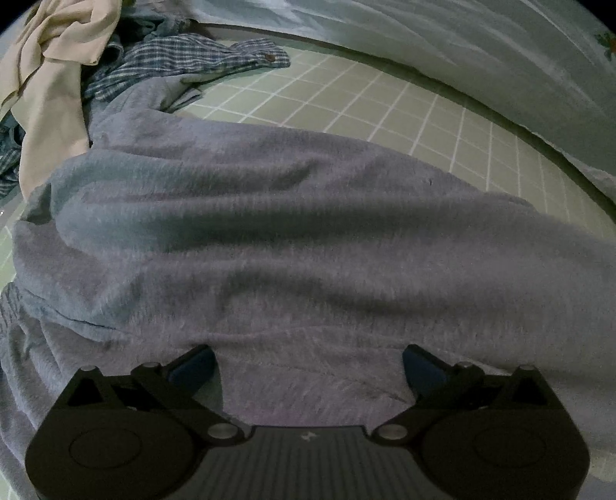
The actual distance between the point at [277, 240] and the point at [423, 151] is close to 16.0 cm.
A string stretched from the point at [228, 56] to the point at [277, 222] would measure 26.0 cm.
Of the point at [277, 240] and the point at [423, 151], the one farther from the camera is the point at [423, 151].
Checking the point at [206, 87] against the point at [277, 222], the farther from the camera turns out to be the point at [206, 87].
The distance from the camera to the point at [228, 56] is 25.5 cm.
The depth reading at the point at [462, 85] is 25.1 cm.
